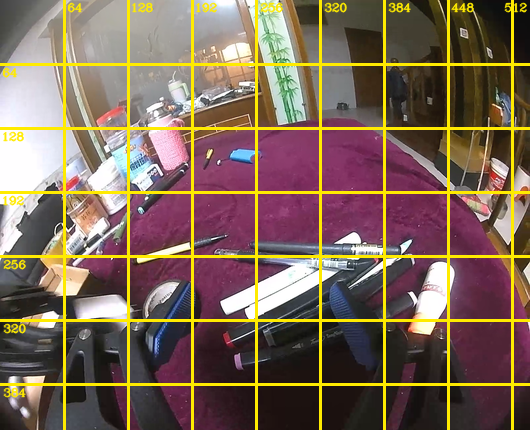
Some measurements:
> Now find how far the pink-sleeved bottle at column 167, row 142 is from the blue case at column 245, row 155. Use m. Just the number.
0.212
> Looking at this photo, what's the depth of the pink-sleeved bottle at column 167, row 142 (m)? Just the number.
0.433
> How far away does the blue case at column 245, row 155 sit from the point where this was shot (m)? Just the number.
0.399
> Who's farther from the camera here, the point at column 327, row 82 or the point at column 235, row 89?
point at column 327, row 82
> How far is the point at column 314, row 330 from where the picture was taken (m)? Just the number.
0.127
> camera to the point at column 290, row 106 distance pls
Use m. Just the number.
1.129
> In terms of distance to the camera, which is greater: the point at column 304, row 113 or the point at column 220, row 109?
point at column 304, row 113
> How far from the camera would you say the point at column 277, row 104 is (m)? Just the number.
1.116
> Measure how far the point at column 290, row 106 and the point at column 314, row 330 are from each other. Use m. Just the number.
1.323
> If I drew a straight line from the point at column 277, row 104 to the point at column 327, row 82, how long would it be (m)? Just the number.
3.373
